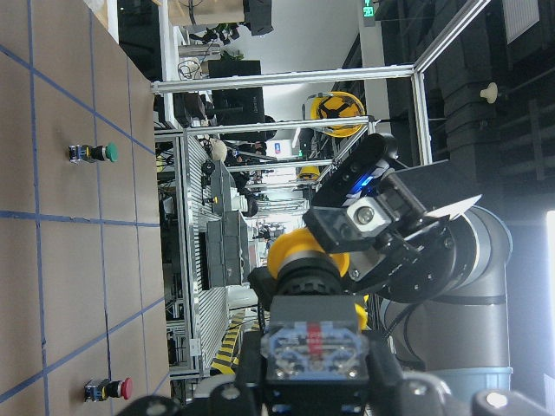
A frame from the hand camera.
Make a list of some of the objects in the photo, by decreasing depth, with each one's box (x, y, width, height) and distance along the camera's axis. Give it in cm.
1. green push button: [106, 142, 13, 20]; 77.2 cm
2. red push button: [121, 378, 12, 22]; 76.4 cm

